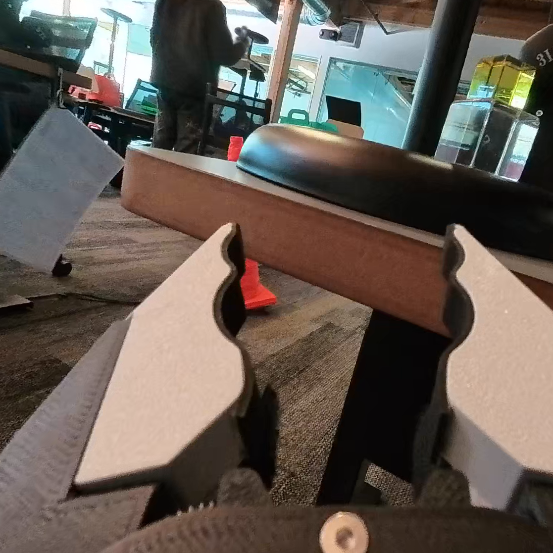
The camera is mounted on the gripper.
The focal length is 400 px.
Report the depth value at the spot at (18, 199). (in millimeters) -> 1267
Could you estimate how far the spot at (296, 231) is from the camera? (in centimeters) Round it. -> 17
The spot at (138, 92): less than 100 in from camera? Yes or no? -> no
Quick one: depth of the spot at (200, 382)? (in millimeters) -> 80
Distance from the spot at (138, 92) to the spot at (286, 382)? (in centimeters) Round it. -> 460
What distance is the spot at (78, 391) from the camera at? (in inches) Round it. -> 3
